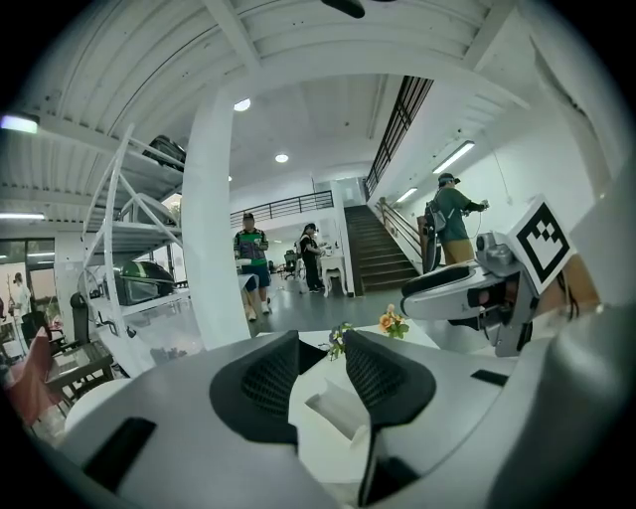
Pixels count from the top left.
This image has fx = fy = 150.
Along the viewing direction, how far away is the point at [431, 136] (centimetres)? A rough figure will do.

about 177 centimetres

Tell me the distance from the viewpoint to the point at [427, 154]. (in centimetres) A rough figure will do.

about 227 centimetres

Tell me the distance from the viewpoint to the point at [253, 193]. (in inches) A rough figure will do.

about 259 inches

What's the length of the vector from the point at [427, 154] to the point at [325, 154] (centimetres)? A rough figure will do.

about 441 centimetres

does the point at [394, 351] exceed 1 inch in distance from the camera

yep

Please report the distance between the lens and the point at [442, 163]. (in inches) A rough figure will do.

about 82 inches

